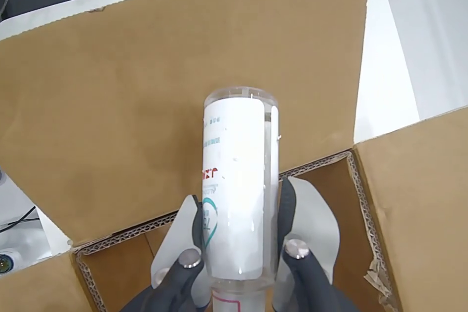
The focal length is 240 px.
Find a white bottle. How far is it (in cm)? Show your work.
Location: (238, 148)
Opposite edges: (202, 219), (277, 220)
Apparent span = sqrt((277 - 202)^2 + (220 - 219)^2) = 75 px
Physical span ≈ 3.3 cm
Depth = focal length * physical span / apparent span = 240 * 3.3 / 75 = 10.6 cm
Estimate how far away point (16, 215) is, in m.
0.688
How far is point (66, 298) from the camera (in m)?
0.152
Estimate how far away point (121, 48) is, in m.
0.118
